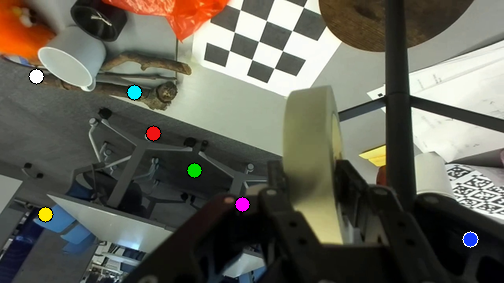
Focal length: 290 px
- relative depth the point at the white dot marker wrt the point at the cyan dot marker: 89 mm.
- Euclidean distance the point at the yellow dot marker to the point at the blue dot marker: 2531 mm.
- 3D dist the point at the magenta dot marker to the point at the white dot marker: 771 mm.
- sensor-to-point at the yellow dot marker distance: 2055 mm.
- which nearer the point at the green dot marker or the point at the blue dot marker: The point at the blue dot marker.
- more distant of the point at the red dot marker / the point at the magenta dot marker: The point at the red dot marker.
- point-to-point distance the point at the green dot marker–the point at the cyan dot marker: 2159 mm.
